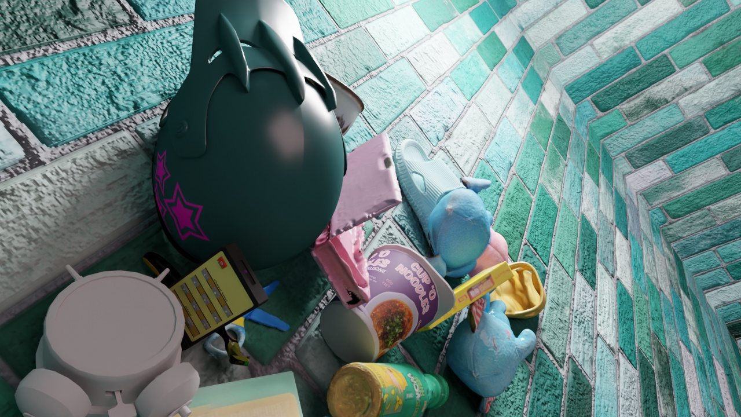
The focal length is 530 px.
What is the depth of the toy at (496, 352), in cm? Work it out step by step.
Opposite edges: (528, 328), (470, 389)
Physical span ~ 12.8 cm
Apparent span = sqrt((528 - 470)**2 + (389 - 328)**2) = 84 px
Depth = focal length * physical span / apparent span = 530 * 12.8 / 84 = 80.8 cm
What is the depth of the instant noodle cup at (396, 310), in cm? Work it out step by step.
Opposite edges: (326, 343), (432, 265)
Physical span ~ 16.0 cm
Apparent span = sqrt((432 - 326)**2 + (343 - 265)**2) = 132 px
Depth = focal length * physical span / apparent span = 530 * 16.0 / 132 = 64.2 cm
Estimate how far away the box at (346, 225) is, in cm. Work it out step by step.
Opposite edges: (387, 134), (335, 291)
Physical span ~ 20.0 cm
Apparent span = sqrt((387 - 335)**2 + (291 - 134)**2) = 165 px
Depth = focal length * physical span / apparent span = 530 * 20.0 / 165 = 64.2 cm
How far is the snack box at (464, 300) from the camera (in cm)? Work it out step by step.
Opposite edges: (417, 331), (511, 271)
Physical span ~ 15.8 cm
Apparent span = sqrt((511 - 417)**2 + (331 - 271)**2) = 112 px
Depth = focal length * physical span / apparent span = 530 * 15.8 / 112 = 74.8 cm
